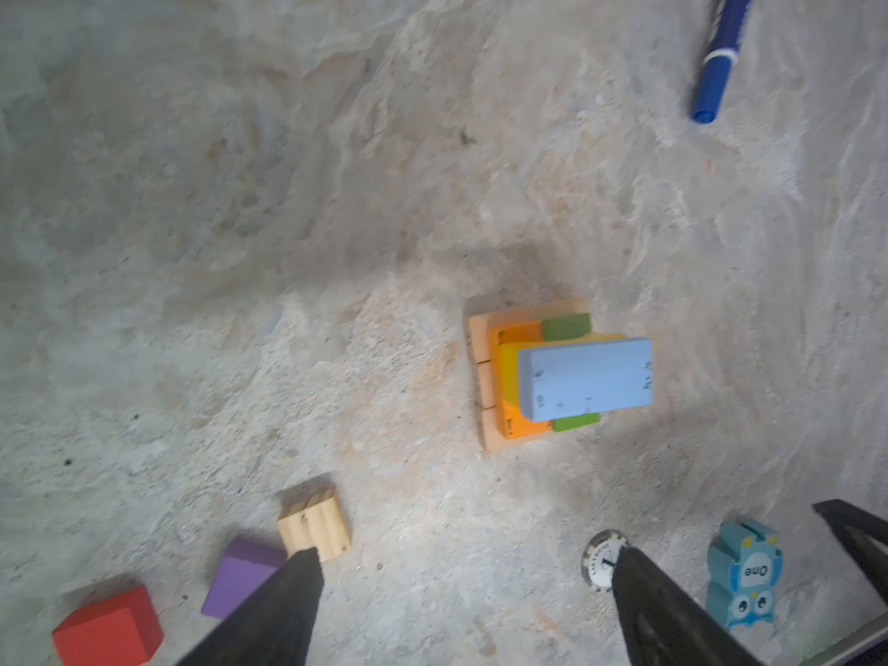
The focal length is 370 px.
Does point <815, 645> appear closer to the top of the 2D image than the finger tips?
No.
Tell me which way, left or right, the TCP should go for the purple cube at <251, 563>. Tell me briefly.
Left!
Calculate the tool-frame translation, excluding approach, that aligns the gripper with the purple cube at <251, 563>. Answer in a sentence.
In the tool frame, pointing the fingers straight at the purple cube at <251, 563> calls for a shift of 10.7 cm to the left and 8.3 cm down.
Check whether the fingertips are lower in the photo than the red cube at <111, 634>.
No.
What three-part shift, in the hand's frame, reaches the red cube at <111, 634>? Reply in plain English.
About 16.6 cm to the left, 10.0 cm down and 4.1 cm forward.
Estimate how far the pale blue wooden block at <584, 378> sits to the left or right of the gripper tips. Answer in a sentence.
That's 5.3 cm to the right.
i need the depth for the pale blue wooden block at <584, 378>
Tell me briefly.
Around 16.3 cm.
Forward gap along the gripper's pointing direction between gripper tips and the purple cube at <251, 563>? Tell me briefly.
About 6.4 cm.
